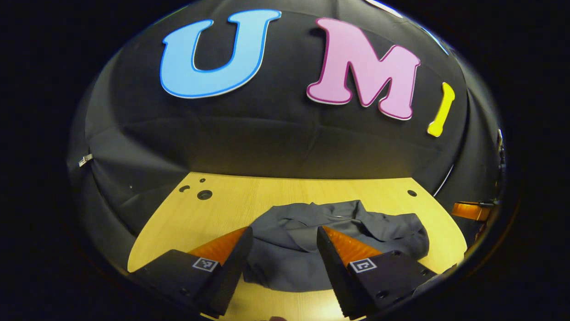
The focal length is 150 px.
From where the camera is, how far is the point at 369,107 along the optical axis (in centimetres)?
30.2

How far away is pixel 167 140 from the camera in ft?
1.068

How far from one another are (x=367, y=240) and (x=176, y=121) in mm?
618

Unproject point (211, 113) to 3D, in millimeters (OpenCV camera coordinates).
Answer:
(-170, -127, 296)

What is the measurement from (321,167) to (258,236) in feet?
0.952

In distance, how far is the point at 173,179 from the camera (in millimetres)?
444

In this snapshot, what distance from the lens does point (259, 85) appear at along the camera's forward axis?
26.8 cm

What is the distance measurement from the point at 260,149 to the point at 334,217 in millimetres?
300

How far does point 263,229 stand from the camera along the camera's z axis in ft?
1.039

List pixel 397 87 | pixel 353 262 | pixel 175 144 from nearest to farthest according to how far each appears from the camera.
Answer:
pixel 353 262
pixel 397 87
pixel 175 144

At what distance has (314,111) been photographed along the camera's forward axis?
0.313 meters

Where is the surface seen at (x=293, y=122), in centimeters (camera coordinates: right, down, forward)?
(1.9, -10.1, 33.0)

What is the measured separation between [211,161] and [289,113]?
0.906ft

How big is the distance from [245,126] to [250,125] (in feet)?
0.045

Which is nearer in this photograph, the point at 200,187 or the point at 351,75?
the point at 351,75

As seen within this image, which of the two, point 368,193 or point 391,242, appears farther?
point 368,193

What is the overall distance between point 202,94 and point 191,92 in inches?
1.15

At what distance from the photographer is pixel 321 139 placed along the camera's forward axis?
0.368 meters

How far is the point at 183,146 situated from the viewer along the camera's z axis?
13.85 inches

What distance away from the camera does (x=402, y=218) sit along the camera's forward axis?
1.147ft

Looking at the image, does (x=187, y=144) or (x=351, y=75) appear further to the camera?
(x=187, y=144)

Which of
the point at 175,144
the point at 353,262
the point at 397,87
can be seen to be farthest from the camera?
the point at 175,144

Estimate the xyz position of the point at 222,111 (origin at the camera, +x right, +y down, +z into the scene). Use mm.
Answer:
(-143, -129, 297)
